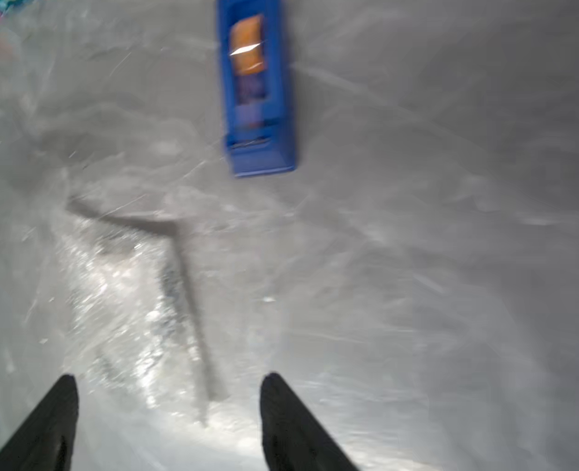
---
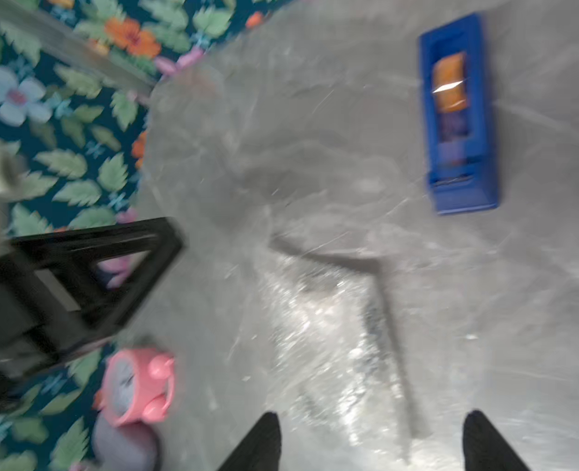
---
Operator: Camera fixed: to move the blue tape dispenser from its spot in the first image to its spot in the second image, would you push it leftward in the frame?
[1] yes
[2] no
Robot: 2
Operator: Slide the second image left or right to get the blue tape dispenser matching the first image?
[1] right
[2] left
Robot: 2
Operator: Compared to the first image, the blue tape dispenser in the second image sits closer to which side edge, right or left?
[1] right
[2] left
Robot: 1
